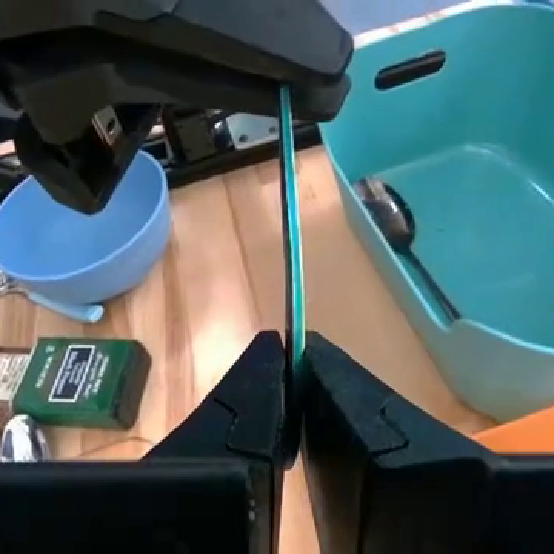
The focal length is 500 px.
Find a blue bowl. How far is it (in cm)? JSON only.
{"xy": [60, 256], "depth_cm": 43.5}
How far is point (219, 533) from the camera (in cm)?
3.4
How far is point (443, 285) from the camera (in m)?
0.358
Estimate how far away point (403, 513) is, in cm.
5.0
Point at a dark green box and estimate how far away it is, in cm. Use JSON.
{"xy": [82, 387], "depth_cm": 33.7}
